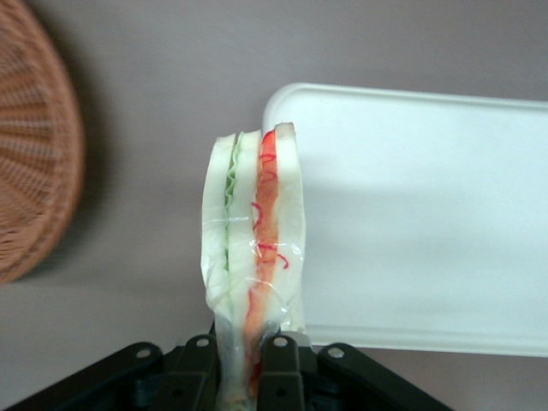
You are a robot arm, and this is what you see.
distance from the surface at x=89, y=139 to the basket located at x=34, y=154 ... 2 inches
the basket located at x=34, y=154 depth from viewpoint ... 12 inches
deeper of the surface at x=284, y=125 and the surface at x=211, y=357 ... The surface at x=284, y=125
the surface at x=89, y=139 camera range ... 12 inches
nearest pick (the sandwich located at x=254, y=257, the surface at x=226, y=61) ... The sandwich located at x=254, y=257
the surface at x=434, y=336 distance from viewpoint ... 15 inches
